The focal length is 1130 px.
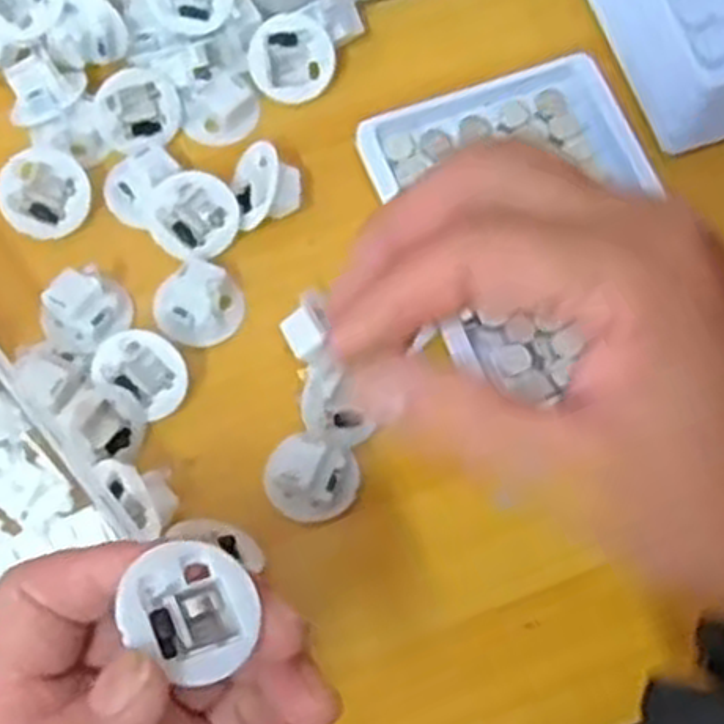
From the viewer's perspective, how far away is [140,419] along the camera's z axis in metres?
0.393

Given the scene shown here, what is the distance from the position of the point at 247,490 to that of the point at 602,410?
0.179 m

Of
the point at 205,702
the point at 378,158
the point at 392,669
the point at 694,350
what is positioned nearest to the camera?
the point at 694,350

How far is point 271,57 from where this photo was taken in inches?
17.52

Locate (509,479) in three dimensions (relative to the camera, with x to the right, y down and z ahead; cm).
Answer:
(3.3, 2.6, 25.3)

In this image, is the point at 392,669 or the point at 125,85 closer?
the point at 392,669

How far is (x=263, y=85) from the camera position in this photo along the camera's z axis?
1.465 ft

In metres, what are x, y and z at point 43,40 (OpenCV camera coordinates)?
(-0.121, -0.121, 0.433)

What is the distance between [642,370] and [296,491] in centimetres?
17.9

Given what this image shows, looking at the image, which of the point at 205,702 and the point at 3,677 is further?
the point at 205,702

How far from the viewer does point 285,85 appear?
44.8cm

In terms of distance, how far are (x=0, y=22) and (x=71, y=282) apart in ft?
0.356

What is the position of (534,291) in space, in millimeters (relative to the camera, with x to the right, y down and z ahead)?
(36, -14, 239)

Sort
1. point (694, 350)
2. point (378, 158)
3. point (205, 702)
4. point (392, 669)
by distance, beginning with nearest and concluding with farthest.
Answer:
point (694, 350), point (205, 702), point (392, 669), point (378, 158)

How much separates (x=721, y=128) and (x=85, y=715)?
12.52 inches

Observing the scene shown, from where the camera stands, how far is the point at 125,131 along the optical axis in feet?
1.441

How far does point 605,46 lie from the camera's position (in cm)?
46.5

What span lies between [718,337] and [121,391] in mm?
225

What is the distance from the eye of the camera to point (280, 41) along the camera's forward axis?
0.445m

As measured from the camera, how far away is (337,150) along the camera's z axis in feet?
1.472

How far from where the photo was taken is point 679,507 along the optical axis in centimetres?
23.7

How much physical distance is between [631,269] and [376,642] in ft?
0.627
